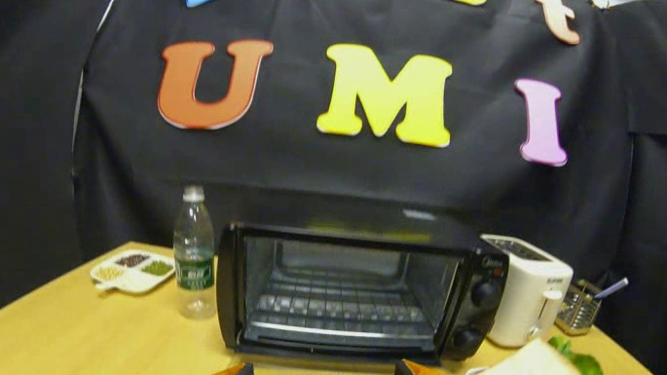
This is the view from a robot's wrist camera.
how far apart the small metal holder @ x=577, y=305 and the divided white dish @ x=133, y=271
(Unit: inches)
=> 32.9 inches
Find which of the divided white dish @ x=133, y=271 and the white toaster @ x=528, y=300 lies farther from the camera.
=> The divided white dish
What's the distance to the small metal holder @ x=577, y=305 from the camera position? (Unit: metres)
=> 0.400 metres
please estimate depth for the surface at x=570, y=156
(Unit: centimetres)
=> 72.5 centimetres
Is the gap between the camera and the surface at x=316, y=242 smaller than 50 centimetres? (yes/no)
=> Yes
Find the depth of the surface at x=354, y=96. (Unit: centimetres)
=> 74.3 centimetres
